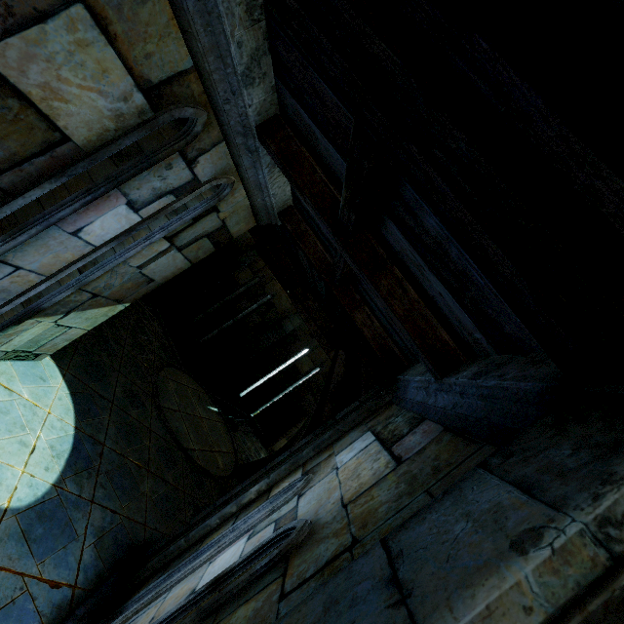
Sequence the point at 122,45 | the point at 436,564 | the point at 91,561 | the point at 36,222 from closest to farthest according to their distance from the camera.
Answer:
the point at 436,564
the point at 122,45
the point at 36,222
the point at 91,561

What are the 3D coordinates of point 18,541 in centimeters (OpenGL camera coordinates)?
(-283, -221, -301)

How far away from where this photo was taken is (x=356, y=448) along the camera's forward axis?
2980mm

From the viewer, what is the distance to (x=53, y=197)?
269cm

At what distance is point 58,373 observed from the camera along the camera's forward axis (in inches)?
189

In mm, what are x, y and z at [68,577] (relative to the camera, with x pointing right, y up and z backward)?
(-2505, -2736, -3213)

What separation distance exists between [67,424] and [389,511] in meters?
4.73

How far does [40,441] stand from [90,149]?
3.57m

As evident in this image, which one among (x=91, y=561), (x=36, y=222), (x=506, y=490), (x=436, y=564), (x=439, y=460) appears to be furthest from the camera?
(x=91, y=561)

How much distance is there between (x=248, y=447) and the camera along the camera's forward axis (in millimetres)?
10375

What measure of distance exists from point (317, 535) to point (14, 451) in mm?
3728

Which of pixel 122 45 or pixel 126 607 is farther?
pixel 126 607

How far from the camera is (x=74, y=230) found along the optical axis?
3.02m

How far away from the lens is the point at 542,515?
77 centimetres

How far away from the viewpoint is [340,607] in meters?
0.91

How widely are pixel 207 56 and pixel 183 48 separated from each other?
0.17 meters

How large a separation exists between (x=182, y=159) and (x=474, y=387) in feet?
10.6

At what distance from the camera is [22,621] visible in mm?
2689

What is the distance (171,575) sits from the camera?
9.75ft

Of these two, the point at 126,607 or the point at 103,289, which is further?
the point at 103,289

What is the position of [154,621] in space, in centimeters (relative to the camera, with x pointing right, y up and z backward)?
(-115, -226, -228)

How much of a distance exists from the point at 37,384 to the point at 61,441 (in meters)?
0.88

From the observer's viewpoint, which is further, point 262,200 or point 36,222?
point 262,200
